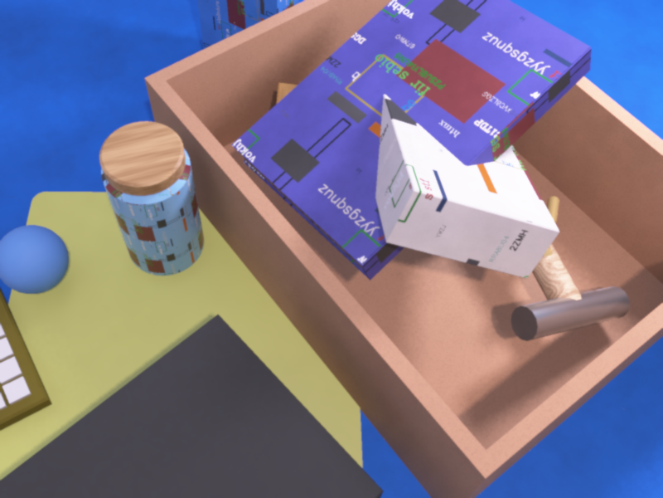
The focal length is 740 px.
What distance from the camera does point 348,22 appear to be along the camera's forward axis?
2.305 feet

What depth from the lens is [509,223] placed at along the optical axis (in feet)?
1.620

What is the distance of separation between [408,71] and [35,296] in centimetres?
36.0

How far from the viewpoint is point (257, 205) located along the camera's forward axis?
0.544 m

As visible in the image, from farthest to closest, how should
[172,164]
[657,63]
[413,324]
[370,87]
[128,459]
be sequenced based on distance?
[657,63] → [413,324] → [370,87] → [172,164] → [128,459]

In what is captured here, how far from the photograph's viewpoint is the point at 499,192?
20.17 inches

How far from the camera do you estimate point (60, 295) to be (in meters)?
0.629

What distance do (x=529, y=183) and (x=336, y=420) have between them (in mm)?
234

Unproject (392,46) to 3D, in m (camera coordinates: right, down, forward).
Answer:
(0.048, -0.161, 0.591)

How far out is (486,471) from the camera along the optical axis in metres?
0.451

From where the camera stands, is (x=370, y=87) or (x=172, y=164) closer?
(x=172, y=164)

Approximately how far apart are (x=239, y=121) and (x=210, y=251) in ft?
0.437

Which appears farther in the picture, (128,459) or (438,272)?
(438,272)

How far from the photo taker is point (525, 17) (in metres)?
0.567

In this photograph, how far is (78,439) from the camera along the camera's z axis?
48.1 centimetres

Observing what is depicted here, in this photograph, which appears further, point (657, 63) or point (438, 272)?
point (657, 63)

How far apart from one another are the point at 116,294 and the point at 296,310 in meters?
0.159

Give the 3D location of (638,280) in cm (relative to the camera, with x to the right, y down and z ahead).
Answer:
(27.3, 2.8, 66.2)

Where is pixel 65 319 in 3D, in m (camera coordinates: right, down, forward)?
(-0.221, 0.058, 0.617)

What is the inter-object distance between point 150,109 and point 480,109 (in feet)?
1.158

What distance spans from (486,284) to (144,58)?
1.385 feet

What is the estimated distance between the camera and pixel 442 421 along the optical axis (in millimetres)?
466

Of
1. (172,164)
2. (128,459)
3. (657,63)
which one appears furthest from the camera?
(657,63)
